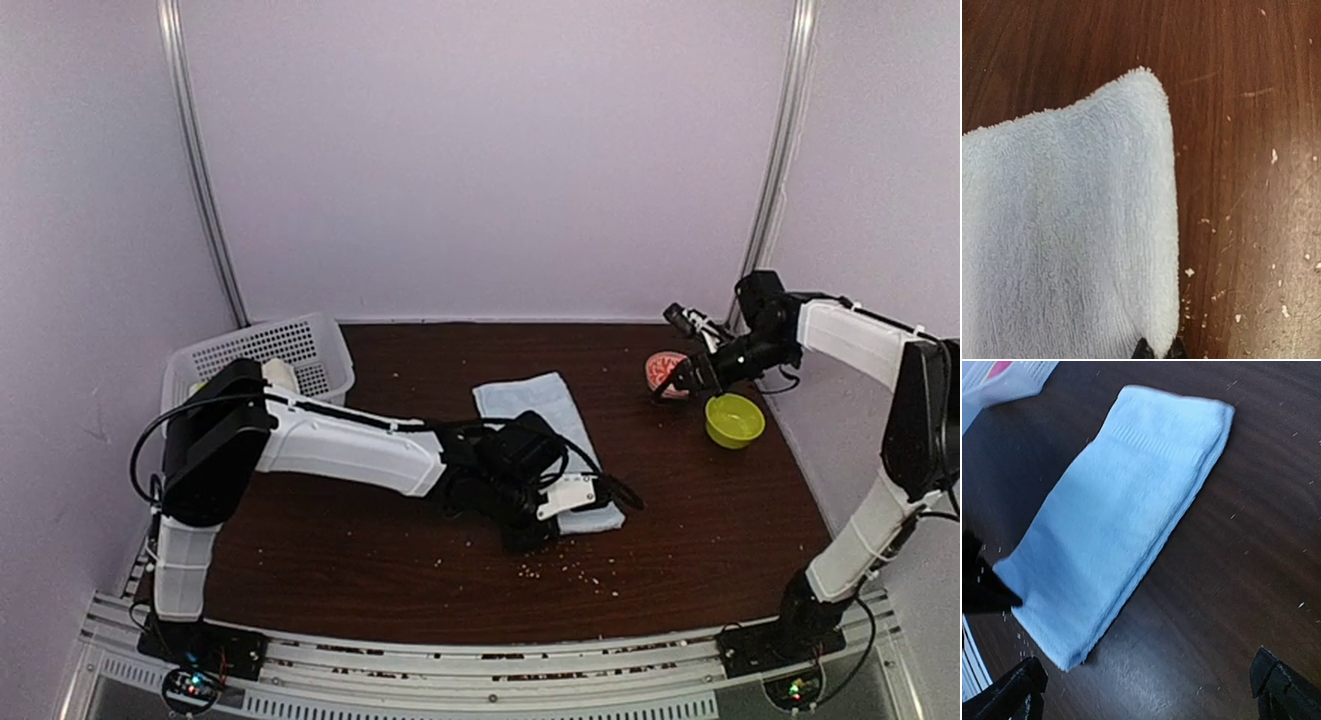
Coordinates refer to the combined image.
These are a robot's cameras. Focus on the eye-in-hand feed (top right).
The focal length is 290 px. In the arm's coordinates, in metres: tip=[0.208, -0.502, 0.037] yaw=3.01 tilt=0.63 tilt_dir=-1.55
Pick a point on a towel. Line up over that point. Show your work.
Towel: at (1030, 245)
Spot straight below the gripper: (1165, 336)
Error right in the picture ≈ -0.060 m
Error up in the picture ≈ 0.039 m
Picture right, in the arm's axes = (cos(yaw), sin(yaw)) = (cos(3.01), sin(3.01)) = (-0.991, 0.131)
Picture up, in the arm's axes = (-sin(yaw), cos(yaw)) = (-0.131, -0.991)
Move = error right * picture right + error up * picture up = -0.060 * (-0.991, 0.131) + 0.039 * (-0.131, -0.991) = (0.054, -0.047) m
Goal = tip + move = (0.208, -0.502) + (0.054, -0.047) = (0.262, -0.549) m
Length of the move = sqrt(0.054^2 + (-0.047)^2) = 0.072 m
Lined up to begin with (within 0.02 m)? 0.072 >= 0.02, so no
